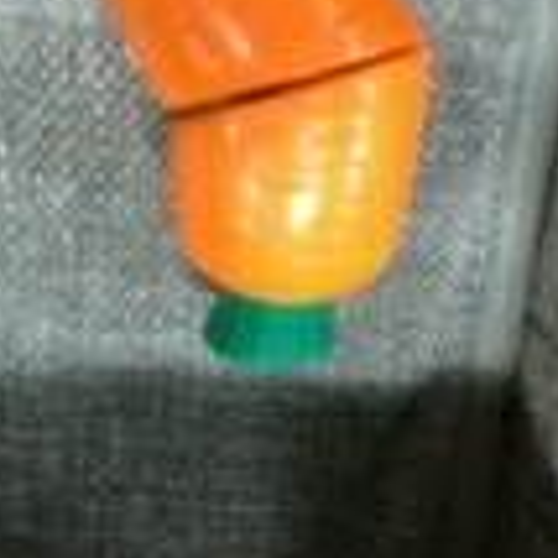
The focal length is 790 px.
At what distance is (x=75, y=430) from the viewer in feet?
0.473

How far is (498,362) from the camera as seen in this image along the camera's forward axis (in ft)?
0.493

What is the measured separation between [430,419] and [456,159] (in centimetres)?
5.0

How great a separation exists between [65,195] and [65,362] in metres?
0.030

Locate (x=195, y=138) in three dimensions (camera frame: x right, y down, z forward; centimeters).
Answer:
(-1.1, -1.9, 10.8)

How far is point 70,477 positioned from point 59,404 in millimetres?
15

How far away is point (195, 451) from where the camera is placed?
14.8 cm

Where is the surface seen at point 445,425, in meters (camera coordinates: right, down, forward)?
(0.032, 0.028, 0.153)

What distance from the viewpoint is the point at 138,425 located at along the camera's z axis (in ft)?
0.476

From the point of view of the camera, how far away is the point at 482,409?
0.153 m

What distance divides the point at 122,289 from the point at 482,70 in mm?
71

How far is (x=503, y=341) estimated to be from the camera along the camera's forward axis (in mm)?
149

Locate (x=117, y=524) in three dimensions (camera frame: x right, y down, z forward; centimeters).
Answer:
(-3.1, 4.7, 15.1)

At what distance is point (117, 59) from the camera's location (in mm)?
126

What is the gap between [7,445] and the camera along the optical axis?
5.66 inches

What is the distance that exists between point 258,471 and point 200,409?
1.7 centimetres

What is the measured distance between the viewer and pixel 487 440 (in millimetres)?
155

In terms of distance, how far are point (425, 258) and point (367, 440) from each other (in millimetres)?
38
